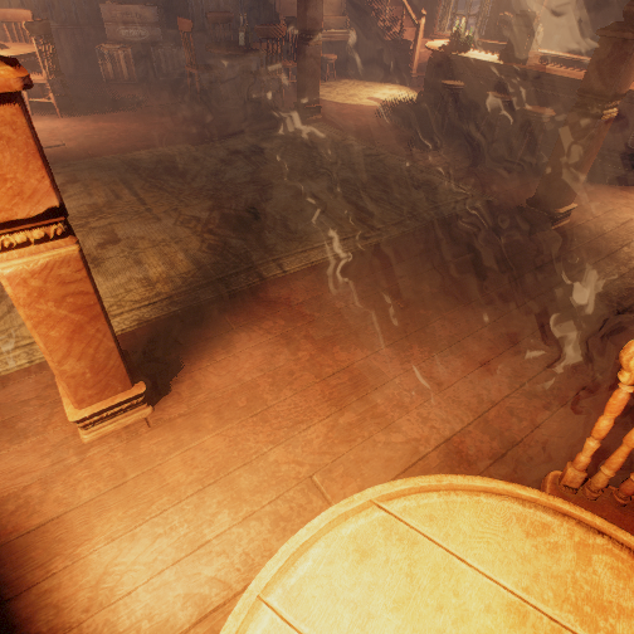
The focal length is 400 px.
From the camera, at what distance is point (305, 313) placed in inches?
119

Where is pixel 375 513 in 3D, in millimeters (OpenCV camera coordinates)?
(162, 549, 1099)

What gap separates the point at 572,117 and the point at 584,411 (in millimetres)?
2836

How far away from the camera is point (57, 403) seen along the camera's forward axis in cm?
229

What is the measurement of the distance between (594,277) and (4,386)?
454 centimetres

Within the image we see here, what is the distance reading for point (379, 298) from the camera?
3199 millimetres

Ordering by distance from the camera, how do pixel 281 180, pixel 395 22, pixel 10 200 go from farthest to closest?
pixel 395 22
pixel 281 180
pixel 10 200

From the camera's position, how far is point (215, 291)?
124 inches

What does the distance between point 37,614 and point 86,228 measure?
3.18 meters

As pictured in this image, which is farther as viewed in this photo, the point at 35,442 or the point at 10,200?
the point at 35,442

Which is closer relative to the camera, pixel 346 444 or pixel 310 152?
pixel 346 444

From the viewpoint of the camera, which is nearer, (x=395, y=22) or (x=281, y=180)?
(x=281, y=180)

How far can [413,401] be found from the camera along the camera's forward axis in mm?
2419

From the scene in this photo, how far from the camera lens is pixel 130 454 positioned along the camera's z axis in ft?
6.77

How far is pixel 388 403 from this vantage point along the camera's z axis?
2402 mm

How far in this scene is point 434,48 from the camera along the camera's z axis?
7070 millimetres

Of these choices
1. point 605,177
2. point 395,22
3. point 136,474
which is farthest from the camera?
point 395,22

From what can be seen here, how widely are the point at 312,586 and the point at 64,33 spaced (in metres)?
11.1

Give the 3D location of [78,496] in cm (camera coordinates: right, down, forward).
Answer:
(-114, 86, 189)

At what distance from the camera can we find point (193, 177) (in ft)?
15.6

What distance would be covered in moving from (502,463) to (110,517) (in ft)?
6.48

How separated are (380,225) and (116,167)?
328 centimetres

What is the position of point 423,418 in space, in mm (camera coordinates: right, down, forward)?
(619, 595, 2330)
